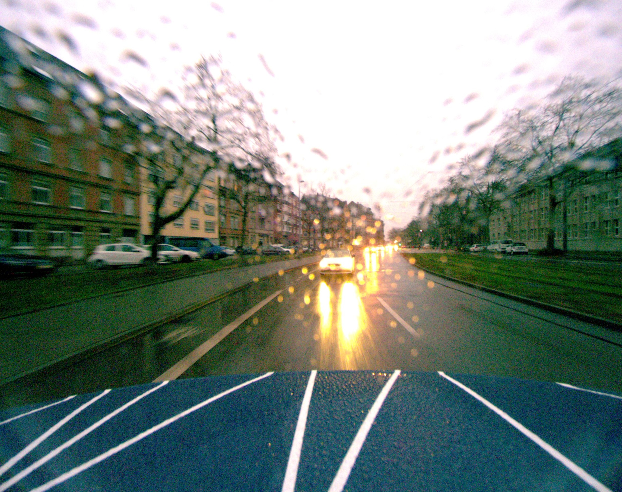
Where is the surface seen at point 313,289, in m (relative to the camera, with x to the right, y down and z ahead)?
(0.11, 1.77, 10.11)

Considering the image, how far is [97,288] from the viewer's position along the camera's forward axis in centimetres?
862

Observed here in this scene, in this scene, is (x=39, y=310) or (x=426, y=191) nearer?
(x=39, y=310)

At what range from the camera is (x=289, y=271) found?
1667 cm

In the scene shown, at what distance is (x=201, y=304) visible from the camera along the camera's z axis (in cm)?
735

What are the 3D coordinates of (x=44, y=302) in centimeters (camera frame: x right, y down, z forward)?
(-718, 152, 677)

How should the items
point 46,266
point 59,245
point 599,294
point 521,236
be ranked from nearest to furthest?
1. point 599,294
2. point 46,266
3. point 59,245
4. point 521,236

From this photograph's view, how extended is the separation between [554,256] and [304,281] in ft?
89.1

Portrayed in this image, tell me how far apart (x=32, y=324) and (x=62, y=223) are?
22295 mm

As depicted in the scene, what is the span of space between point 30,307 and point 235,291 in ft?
17.0

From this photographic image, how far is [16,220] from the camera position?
1872 centimetres

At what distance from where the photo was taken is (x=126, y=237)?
26783 millimetres

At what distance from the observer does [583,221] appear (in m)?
33.6

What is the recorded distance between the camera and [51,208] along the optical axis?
67.5ft

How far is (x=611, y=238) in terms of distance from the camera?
2884 cm

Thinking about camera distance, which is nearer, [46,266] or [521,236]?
[46,266]

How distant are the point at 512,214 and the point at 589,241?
2254 centimetres

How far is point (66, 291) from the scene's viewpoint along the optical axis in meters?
7.78

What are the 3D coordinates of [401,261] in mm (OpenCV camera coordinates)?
(7895, 1383, 21291)

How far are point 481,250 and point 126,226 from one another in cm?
5316

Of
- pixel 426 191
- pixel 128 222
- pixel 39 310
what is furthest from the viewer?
pixel 426 191

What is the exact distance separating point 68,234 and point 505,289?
30666 mm

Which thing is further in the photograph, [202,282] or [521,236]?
[521,236]
